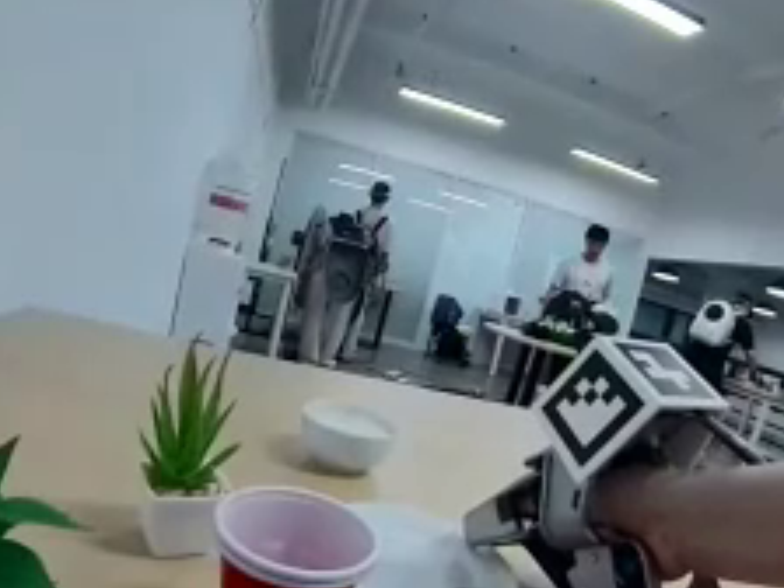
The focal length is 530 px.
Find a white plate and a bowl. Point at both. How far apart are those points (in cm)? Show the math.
White plate: pixel (421, 572), depth ≈ 36.1 cm
Bowl: pixel (344, 439), depth ≈ 48.3 cm
Difference in the image plane ≈ 9.8 cm
Depth difference = 48.3 − 36.1 = 12.2 cm
Total distance = √(difference in the image plane² + depth difference²) = √(9.8² + 12.2²) = 15.6 cm
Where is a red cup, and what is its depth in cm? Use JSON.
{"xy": [299, 547], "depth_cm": 26.2}
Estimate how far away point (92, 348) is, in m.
0.696
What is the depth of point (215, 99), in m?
2.318
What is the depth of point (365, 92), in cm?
501.0
